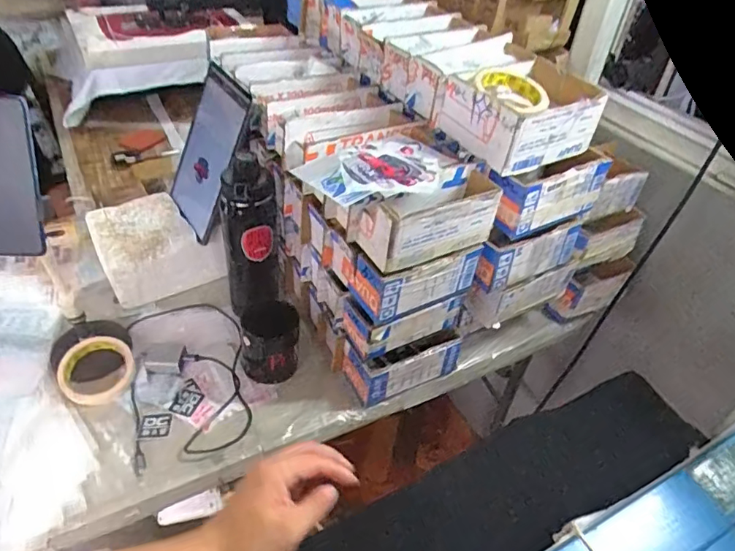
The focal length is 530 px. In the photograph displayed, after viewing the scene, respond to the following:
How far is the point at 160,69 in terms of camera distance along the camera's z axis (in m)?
1.52

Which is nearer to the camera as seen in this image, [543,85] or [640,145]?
[543,85]

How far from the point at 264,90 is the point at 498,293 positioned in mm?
449

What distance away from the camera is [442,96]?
0.67m

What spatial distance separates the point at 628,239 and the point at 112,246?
840 millimetres

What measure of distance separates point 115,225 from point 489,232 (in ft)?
1.97

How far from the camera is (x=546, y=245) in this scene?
0.71 metres

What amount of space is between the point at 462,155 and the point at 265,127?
30.3cm

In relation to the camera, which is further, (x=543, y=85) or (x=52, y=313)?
(x=52, y=313)

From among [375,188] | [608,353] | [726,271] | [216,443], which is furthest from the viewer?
[608,353]

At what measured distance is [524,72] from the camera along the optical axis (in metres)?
0.72

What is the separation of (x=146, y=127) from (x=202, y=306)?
0.86m

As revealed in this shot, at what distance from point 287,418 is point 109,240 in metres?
0.41

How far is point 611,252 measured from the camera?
34.69 inches

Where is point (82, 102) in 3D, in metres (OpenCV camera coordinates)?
(-0.803, -0.486, 1.480)

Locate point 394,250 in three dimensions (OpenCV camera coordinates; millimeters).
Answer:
(30, -27, 569)

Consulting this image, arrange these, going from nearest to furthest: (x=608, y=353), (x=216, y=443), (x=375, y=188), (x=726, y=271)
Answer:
(x=375, y=188) < (x=216, y=443) < (x=726, y=271) < (x=608, y=353)

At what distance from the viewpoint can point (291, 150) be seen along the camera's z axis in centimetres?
70.8

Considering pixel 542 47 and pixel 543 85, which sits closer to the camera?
pixel 543 85

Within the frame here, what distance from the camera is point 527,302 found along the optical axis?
0.78 meters

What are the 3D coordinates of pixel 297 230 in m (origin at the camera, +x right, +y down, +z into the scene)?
(-0.108, -0.070, 0.817)

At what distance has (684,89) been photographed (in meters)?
0.95

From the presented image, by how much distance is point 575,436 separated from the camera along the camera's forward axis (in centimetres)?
55.4
